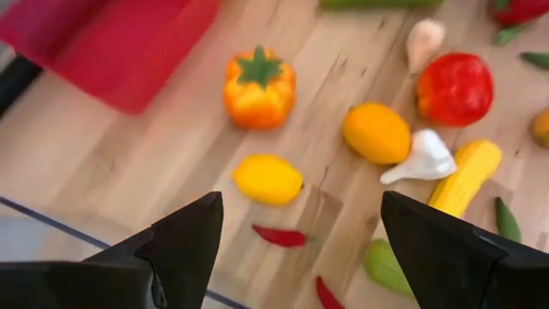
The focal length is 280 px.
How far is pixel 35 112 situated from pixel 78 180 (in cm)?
8.9

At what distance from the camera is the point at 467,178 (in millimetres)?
290

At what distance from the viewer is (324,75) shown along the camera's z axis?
33.6 centimetres

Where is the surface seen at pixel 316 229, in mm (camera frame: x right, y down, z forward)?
(41, 77, 296)

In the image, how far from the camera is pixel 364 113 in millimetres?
282

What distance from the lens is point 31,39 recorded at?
269mm

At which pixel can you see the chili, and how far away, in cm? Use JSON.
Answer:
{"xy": [279, 236], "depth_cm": 28.3}

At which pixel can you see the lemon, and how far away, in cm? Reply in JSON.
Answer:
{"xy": [268, 179], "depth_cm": 26.0}

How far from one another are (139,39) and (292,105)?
197mm

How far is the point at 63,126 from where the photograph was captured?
0.291m

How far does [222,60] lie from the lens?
1.071 feet

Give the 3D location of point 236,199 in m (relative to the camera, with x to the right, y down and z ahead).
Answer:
(-0.043, 0.044, 0.294)

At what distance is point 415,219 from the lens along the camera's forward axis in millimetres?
84

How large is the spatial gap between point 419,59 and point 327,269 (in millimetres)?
275

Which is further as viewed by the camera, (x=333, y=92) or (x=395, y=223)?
(x=333, y=92)

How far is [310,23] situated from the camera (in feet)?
1.147

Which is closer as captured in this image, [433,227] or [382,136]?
[433,227]

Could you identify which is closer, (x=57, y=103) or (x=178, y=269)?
(x=178, y=269)
